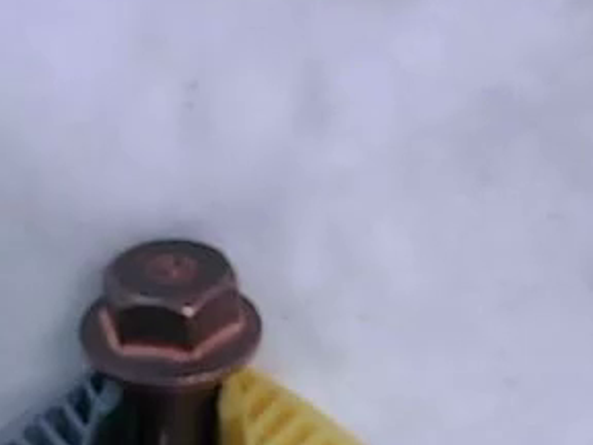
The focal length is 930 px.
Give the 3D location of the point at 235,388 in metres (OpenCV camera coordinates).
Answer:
(-0.007, 0.020, 0.111)

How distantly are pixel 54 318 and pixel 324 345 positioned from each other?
34 millimetres

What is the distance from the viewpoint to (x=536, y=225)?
0.114m

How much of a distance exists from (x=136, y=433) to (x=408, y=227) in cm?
4.1

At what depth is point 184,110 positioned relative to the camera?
10.6 centimetres

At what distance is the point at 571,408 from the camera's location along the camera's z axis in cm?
12.3

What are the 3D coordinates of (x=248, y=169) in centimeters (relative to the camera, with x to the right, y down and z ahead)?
(-0.6, -0.6, 10.9)

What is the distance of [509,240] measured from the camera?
11.4cm

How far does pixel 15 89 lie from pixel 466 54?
0.167 ft

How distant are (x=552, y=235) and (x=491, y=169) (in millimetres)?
12

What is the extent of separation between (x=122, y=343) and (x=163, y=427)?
0.039ft

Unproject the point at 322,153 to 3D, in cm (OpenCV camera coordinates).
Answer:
(0.3, -0.8, 10.9)

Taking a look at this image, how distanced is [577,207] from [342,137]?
29 mm

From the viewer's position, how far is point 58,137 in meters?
0.106

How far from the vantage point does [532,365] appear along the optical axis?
0.395 feet

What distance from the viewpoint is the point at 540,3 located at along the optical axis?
4.10 inches

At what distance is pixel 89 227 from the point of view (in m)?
0.110

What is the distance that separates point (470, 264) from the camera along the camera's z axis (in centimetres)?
11.5
